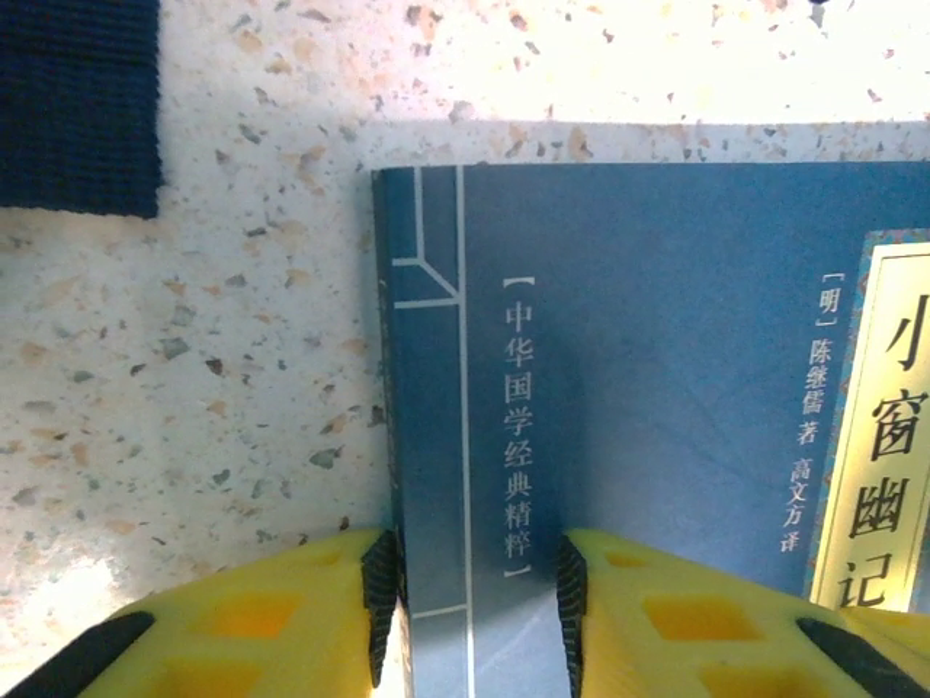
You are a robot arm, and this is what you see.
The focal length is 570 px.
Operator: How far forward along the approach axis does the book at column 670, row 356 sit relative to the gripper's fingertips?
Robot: Approx. 1.3 centimetres.
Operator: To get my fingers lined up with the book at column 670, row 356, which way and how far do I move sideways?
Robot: 3.1 centimetres right, approximately.
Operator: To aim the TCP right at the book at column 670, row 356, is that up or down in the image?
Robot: The answer is up.
